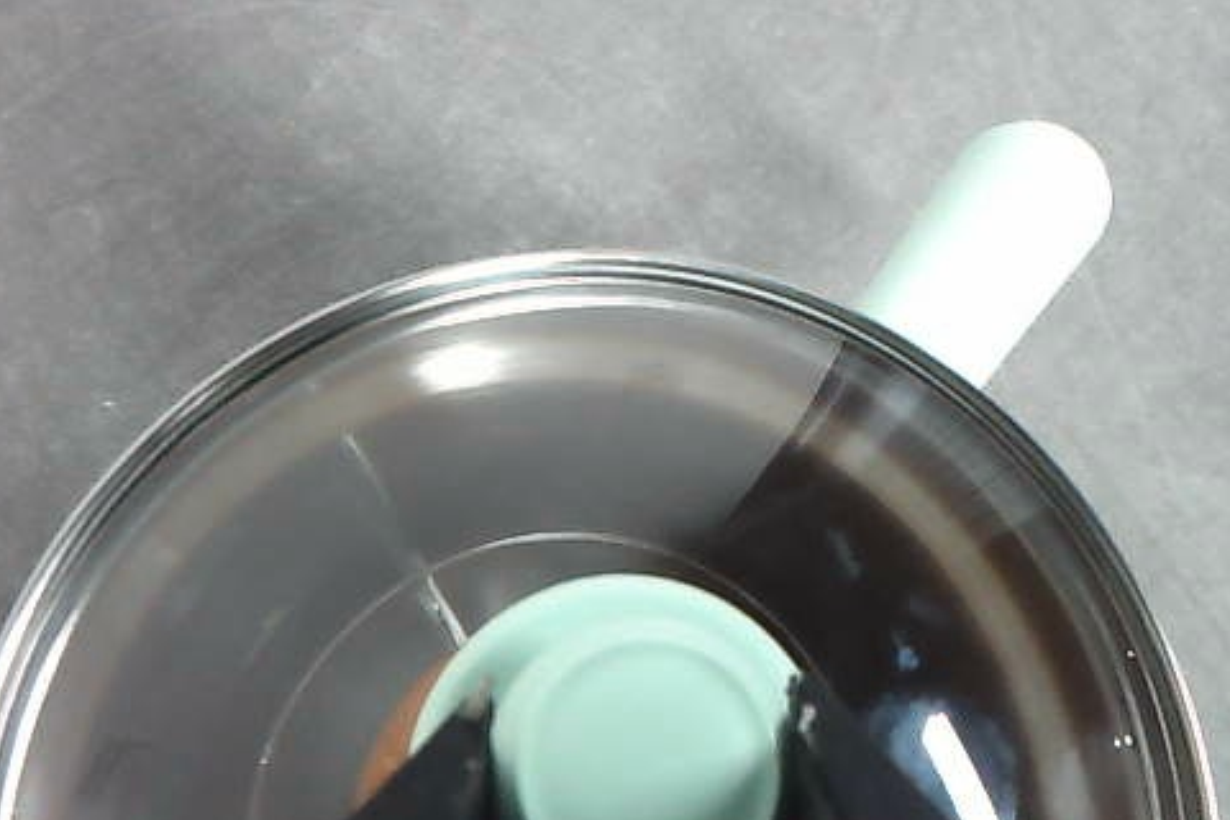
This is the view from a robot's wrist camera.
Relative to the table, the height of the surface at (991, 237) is 11.9 cm.
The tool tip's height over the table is 17.9 cm.
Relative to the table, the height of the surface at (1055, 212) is 11.9 cm.
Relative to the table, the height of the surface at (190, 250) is 0.0 cm.
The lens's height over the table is 30.4 cm.
